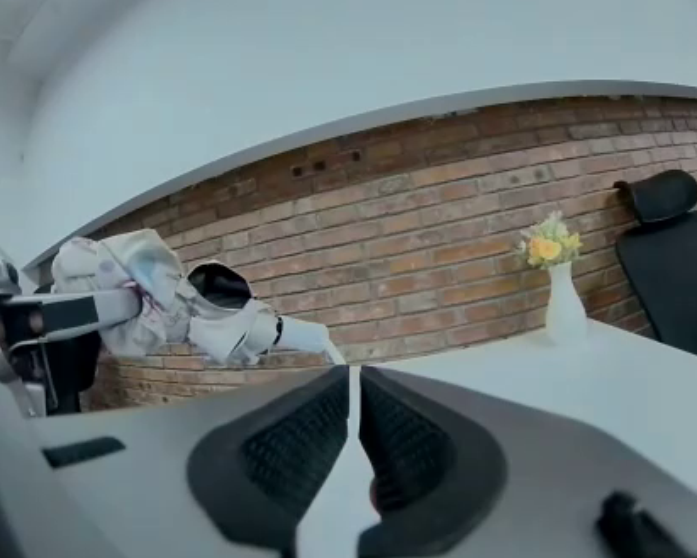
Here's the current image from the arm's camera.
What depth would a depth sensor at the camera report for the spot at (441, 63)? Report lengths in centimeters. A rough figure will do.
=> About 52cm from the camera.
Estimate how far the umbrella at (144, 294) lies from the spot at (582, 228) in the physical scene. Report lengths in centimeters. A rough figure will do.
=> Roughly 100cm.
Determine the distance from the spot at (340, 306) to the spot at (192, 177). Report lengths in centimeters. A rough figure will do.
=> About 65cm, straight-line.
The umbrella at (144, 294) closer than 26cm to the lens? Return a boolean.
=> true
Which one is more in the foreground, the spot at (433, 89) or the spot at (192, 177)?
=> The spot at (433, 89) is nearer.
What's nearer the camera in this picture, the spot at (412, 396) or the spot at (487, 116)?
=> It's the spot at (412, 396).
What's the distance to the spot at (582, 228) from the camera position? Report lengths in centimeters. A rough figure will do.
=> Looks like 61cm.
